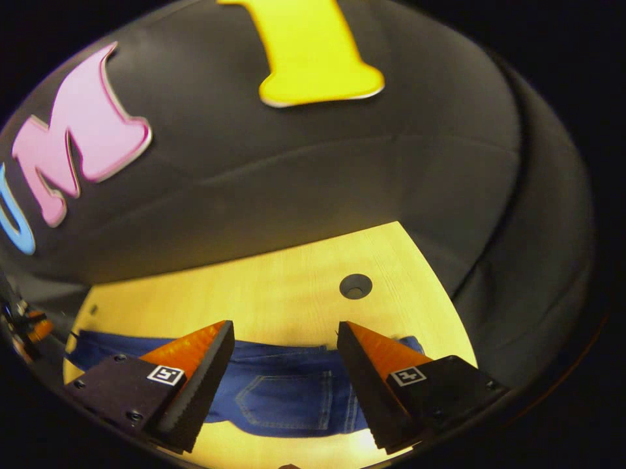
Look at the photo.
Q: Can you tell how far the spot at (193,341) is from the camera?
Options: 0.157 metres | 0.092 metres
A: 0.092 metres
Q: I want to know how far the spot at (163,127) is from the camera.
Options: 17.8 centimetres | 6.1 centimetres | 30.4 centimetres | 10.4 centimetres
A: 17.8 centimetres
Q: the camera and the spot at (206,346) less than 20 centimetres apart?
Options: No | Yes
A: Yes
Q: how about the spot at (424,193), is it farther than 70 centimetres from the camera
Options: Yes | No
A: No
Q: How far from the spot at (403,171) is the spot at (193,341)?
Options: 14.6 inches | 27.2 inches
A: 14.6 inches
